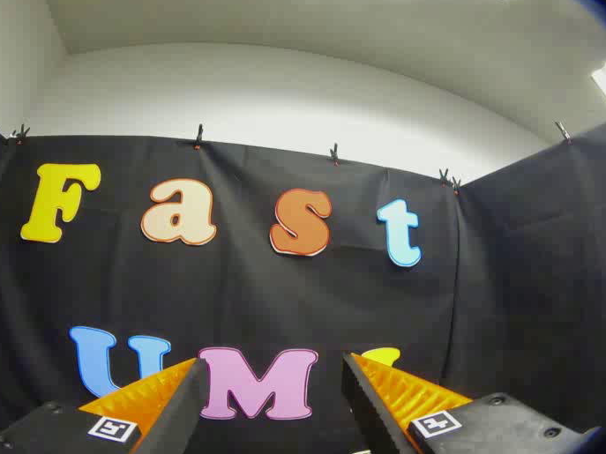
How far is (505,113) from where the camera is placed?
1927 millimetres

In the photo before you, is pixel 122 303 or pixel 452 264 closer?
pixel 122 303

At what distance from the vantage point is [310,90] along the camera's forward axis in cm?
134.8

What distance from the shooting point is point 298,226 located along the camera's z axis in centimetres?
87.1

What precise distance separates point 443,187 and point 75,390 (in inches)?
63.91

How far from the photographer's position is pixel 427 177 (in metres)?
1.11

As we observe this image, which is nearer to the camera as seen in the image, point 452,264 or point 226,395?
point 226,395

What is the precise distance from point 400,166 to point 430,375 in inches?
37.94

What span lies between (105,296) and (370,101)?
5.204 feet

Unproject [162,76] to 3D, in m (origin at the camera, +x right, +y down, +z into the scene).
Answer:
(-0.696, -0.904, 1.166)

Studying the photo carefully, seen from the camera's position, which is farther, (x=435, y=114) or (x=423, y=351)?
(x=435, y=114)

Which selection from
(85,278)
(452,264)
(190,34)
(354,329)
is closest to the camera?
(85,278)

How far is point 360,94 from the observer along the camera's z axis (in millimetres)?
1432

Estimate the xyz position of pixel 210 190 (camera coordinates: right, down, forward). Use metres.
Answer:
(-0.277, -0.127, 0.833)

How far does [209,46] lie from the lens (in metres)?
1.32

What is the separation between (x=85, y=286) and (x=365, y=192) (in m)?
0.96

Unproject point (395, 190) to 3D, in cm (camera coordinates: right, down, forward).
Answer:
(34.6, -15.4, 103.1)

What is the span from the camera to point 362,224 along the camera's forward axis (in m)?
0.94

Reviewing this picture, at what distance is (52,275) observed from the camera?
61.0cm

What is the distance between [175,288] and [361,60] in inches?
76.31

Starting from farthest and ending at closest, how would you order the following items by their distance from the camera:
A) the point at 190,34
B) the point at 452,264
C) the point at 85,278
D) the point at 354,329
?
the point at 190,34
the point at 452,264
the point at 354,329
the point at 85,278

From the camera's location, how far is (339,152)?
41.00 inches

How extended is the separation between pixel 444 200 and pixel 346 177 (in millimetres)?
455
